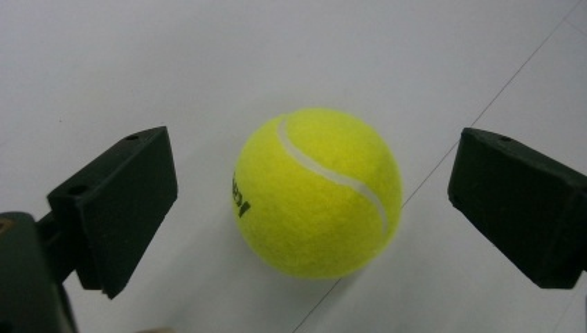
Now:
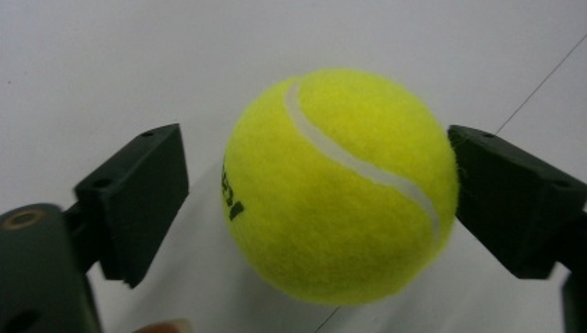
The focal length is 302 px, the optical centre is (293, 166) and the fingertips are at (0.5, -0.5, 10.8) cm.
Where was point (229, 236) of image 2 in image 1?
[238, 230]
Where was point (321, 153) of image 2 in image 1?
[301, 165]
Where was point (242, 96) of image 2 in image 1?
[244, 127]
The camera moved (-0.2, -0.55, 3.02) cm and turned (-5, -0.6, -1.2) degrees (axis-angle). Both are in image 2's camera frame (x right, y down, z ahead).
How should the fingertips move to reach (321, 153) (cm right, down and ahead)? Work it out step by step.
Match in image 1: (301, 165)
Lens distortion: small
Without the rotation = (301, 165) rotated by (5, 0.6, 1.2) degrees = (305, 139)
Shift in x = 305 - 321 = -16 px
Pixels from centre = 305 - 293 = 12 px
Depth = (focal length · move right - pixels from centre · move ahead) / shift = (302 · (-0.2) - 12 · 3.02) / (-16) = (-60.4 - 36.24) / (-16) = -96.64 / (-16) = 6.0 cm
Right of the camera = (x - centre x) · depth / focal length = (321 - 293) · 6.0 / 302 = 0.6 cm
Down from the camera = (y - centre y) · depth / focal length = (153 - 166) · 6.0 / 302 = -0.3 cm
Offset = (right, down, depth) - fingertips = (0.6, -0.3, 6.0) - (0.5, -0.5, 10.8) = (0.1, 0.2, -4.8) cm
Between the fingers? maybe
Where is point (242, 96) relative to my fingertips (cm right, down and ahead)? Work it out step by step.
Match in image 1: (244, 127)
Lens distortion: small
Without the rotation = (244, 127) rotated by (5, 0.6, 1.2) degrees = (248, 99)
Shift in x = 248 - 242 = 6 px, too small to triangulate
Estimated depth ≈ 12.5 cm
Right of the camera = (x - centre x) · depth / focal length = (242 - 293) · 12.5 / 302 = -2.1 cm
Down from the camera = (y - centre y) · depth / focal length = (96 - 166) · 12.5 / 302 = -2.9 cm
Offset = (right, down, depth) - fingertips = (-2.1, -2.9, 12.5) - (0.5, -0.5, 10.8) = (-2.6, -2.4, 1.7) cm
Between the fingers? no
